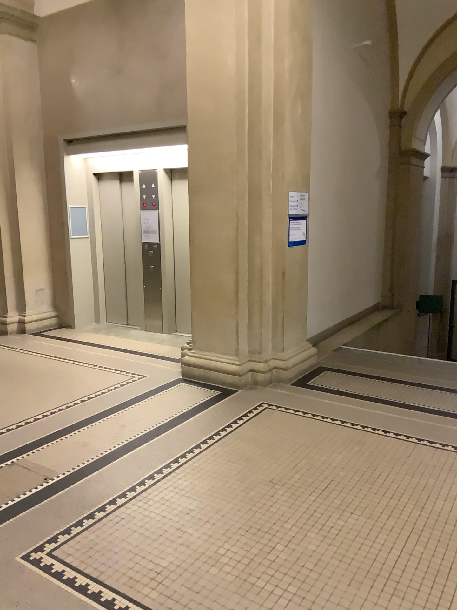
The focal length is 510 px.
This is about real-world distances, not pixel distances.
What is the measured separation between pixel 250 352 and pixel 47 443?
2035 mm

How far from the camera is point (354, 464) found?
3.25m

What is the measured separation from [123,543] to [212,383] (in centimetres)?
242

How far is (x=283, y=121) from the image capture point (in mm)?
4668

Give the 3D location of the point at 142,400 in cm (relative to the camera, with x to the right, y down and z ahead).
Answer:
(-74, 89, 443)

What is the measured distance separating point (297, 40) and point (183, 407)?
11.4ft

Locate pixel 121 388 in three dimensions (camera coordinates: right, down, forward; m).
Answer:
(-0.99, 0.84, 4.71)

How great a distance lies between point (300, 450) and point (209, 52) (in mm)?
3440

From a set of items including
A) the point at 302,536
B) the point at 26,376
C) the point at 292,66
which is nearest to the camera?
the point at 302,536

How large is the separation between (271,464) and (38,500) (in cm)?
142

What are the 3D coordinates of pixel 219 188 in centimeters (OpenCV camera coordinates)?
(-8, -101, 463)

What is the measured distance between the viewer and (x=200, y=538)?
253 cm

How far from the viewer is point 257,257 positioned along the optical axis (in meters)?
4.79

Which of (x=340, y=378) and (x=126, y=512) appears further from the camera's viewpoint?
(x=340, y=378)

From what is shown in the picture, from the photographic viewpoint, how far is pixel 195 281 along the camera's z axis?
494 centimetres

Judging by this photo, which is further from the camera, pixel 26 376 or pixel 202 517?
pixel 26 376

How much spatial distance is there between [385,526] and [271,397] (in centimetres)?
192

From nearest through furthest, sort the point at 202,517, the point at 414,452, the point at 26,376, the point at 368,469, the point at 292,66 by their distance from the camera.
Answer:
the point at 202,517 → the point at 368,469 → the point at 414,452 → the point at 292,66 → the point at 26,376

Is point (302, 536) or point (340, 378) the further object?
point (340, 378)

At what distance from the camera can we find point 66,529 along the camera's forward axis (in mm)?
2611

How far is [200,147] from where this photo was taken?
4660 mm

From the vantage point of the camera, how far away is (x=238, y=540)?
251cm

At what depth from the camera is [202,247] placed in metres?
4.83
